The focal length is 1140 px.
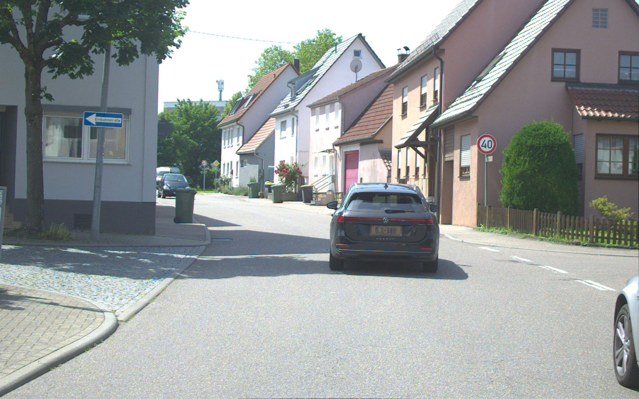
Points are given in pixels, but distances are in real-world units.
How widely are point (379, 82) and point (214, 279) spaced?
45.4 metres

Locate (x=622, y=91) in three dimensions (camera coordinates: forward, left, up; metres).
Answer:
(34.62, -9.27, 3.14)

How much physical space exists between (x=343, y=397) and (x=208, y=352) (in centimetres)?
252

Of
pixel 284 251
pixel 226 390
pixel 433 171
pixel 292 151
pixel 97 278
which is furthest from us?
pixel 292 151

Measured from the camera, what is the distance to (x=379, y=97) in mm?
62144

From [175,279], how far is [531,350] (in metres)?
7.84

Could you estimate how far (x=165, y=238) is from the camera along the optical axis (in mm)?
24862

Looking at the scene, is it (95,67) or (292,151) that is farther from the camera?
(292,151)

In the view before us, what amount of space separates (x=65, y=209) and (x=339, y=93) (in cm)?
4788

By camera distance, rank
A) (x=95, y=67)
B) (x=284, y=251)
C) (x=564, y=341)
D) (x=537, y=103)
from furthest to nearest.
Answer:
1. (x=537, y=103)
2. (x=284, y=251)
3. (x=95, y=67)
4. (x=564, y=341)

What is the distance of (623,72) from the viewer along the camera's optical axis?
3486 centimetres

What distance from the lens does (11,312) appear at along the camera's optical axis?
477 inches

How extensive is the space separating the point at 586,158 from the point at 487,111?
11.4 feet

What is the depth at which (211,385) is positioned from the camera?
28.5 ft

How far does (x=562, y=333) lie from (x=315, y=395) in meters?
4.37

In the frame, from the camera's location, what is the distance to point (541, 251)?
26.8 metres

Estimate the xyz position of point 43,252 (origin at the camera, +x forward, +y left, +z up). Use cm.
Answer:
(2038, 490, -102)

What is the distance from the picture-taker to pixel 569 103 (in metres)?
34.7

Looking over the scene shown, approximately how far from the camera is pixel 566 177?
32027 millimetres

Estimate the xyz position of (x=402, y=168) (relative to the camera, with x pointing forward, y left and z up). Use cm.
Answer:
(5125, -383, 121)

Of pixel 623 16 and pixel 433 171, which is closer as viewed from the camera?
pixel 623 16

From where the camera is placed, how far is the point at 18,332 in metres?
10.8

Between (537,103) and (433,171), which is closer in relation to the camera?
(537,103)
